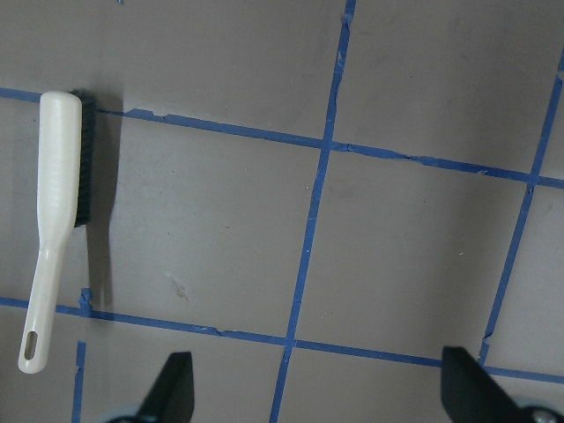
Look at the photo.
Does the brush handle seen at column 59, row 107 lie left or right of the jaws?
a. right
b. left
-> b
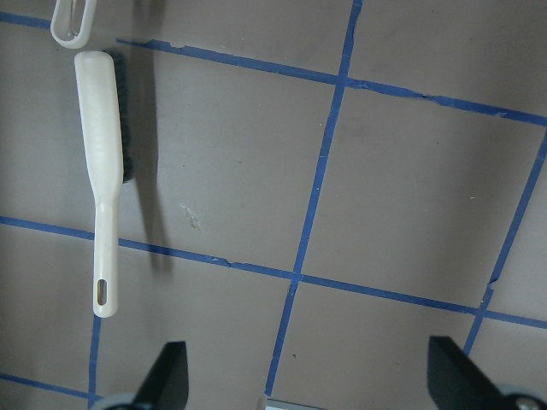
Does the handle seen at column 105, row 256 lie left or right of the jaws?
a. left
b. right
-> a
